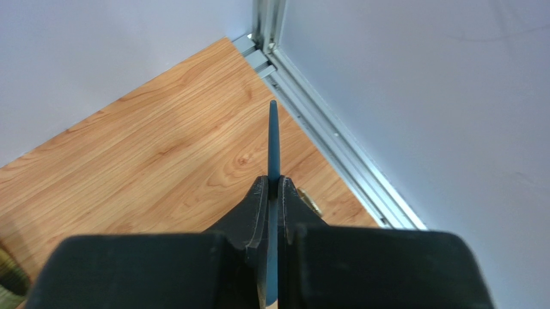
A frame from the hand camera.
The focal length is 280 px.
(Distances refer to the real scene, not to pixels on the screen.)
est. distance pixel [265, 90] to pixel [504, 145] - 25.3 cm
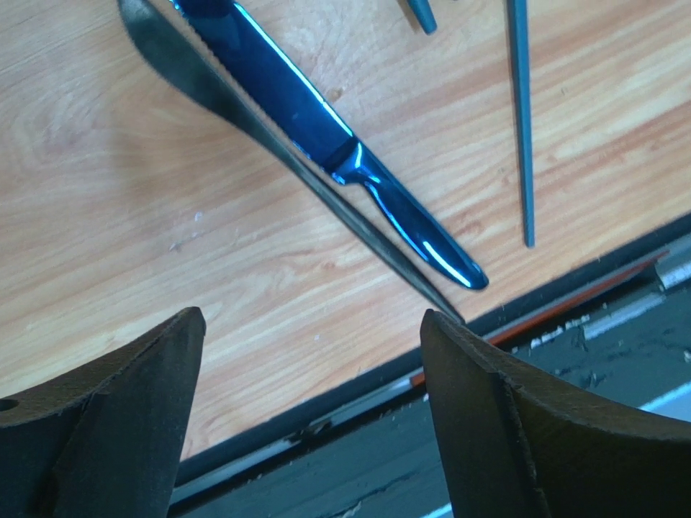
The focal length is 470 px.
est. distance pixel [60, 402] to pixel [139, 207] - 12.0 cm
